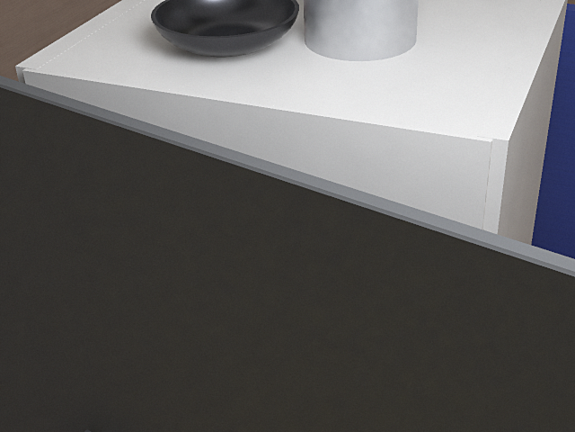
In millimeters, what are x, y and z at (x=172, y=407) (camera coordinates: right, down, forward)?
(-58, 95, 424)

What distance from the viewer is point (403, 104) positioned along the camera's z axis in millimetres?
507

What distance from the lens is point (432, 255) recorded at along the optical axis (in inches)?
10.91

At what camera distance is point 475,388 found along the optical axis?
29.5cm

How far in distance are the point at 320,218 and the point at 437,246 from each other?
4.6 cm

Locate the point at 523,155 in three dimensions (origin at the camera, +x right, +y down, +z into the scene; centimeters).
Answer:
(15.6, -4.0, 56.0)

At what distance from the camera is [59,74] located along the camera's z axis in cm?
56.3

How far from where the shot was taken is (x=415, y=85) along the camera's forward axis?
0.529 metres

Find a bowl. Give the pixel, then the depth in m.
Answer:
[224, 23], 0.618 m

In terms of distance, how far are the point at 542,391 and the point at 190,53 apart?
382mm

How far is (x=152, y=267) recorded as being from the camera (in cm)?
37.5

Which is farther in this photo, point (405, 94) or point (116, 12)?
point (116, 12)

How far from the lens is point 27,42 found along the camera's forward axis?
12.248 feet

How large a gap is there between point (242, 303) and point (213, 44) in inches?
9.69

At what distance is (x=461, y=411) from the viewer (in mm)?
304

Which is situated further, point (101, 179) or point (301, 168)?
point (301, 168)

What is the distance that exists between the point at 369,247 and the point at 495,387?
64mm

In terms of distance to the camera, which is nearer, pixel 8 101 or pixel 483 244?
pixel 483 244
